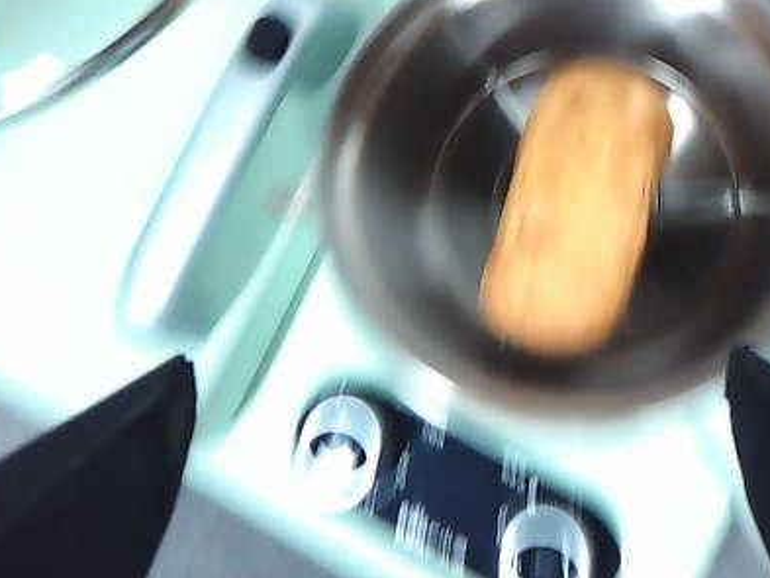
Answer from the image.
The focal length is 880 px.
if the hand moves 27 cm straight ahead, does it still fall short of the orange-brown potato at (571,206)
True or false?
False

In which direction and by how much should the end effector translate sideways to align with the orange-brown potato at (571,206) (centimetres)?
right by 3.2

